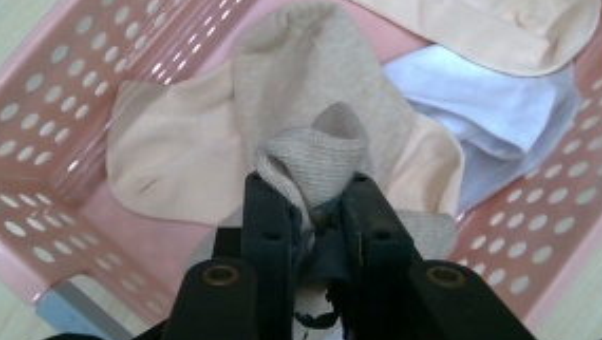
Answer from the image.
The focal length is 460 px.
Relative to the camera, is the point at x=410, y=241 nearer than the point at x=343, y=62? Answer in JSON. Answer: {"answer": true}
Measure the point at x=556, y=34 to the tan sock seen at x=315, y=155, straight line. In mm, please. Roughly is fine. Answer in JSON. Answer: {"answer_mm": 215}
How far apart, point to point, are the point at x=343, y=62 and the point at x=197, y=123, in mm? Roughly is fine. Answer in JSON. Answer: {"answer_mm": 82}
distance from camera to the tan sock seen at x=315, y=155, in mm? Roughly is fine. Answer in JSON. Answer: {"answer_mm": 107}
Camera distance of the point at x=415, y=89, in mm? Roughly is fine. Answer in JSON. Answer: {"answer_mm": 238}
